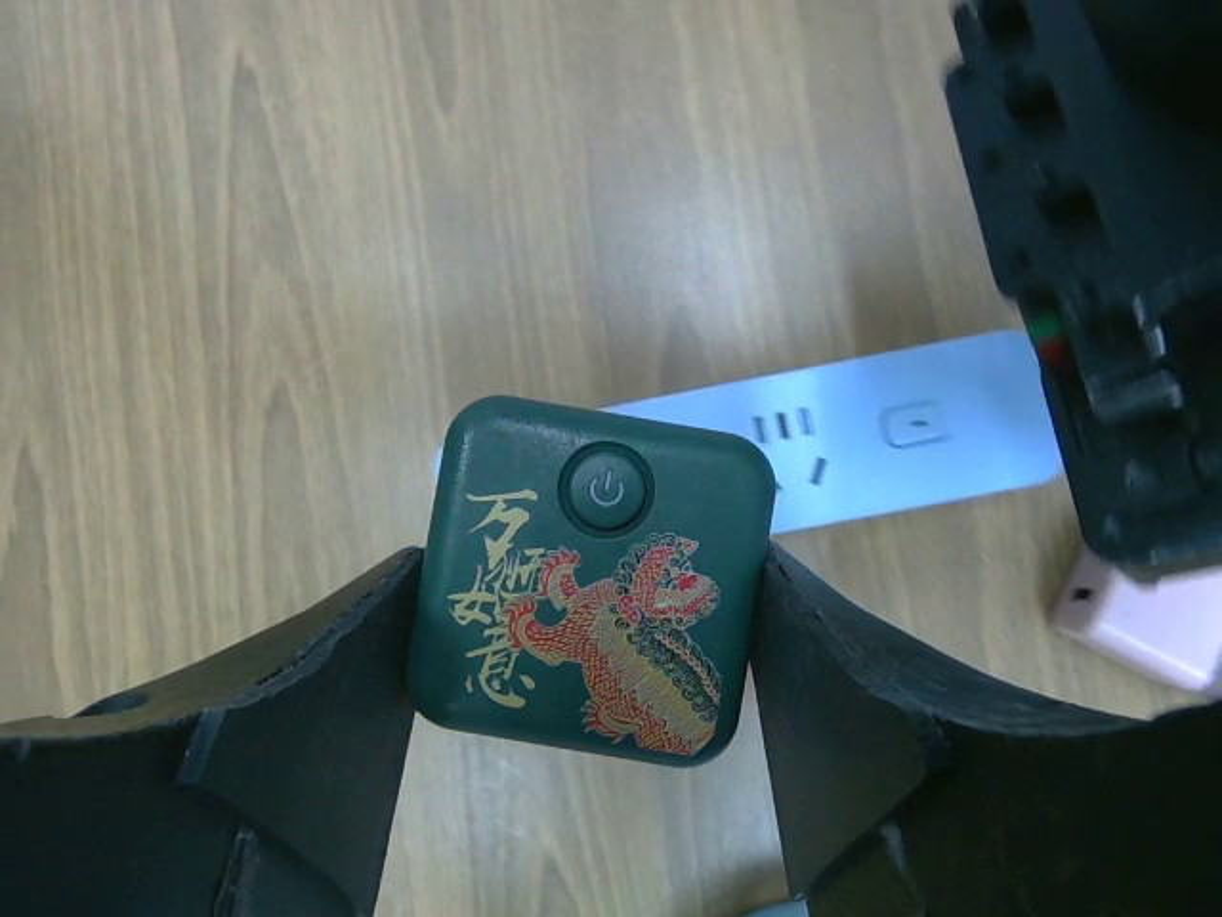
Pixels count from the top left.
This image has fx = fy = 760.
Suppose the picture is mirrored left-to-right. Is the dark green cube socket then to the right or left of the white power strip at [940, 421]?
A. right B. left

A. right

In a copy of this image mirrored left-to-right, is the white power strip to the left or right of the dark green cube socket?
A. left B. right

A. left

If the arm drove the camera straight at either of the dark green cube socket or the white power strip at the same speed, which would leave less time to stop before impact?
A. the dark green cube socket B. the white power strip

A. the dark green cube socket

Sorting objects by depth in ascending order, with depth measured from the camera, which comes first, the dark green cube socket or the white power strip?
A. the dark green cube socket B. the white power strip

A. the dark green cube socket

